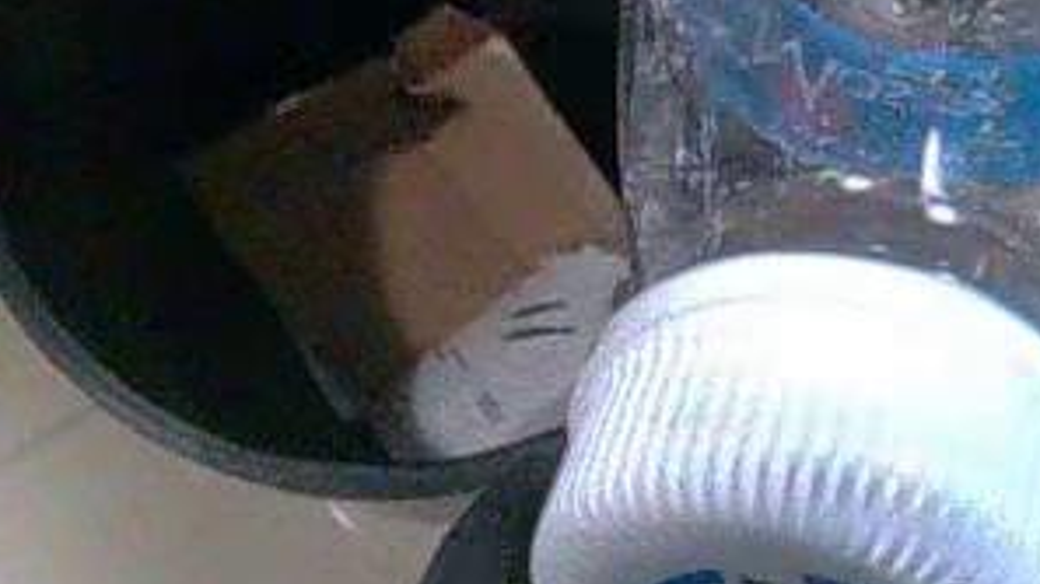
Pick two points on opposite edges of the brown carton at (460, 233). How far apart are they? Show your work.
Actual size ≈ 15.1 cm
Edge pixels: (298, 346), (583, 149)
Apparent size = √((583 - 298)² + (346 - 149)²) = 346 px
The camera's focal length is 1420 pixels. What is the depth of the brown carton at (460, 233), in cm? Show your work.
Depth = focal length × actual size / apparent size = 1420 × 15.1 / 346 = 62.0 cm
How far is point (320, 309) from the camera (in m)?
0.611
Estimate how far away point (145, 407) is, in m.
0.386
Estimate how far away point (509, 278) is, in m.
0.616
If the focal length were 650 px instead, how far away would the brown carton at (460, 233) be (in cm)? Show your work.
Depth = focal length × actual size / apparent size = 650 × 15.1 / 346 = 28.4 cm
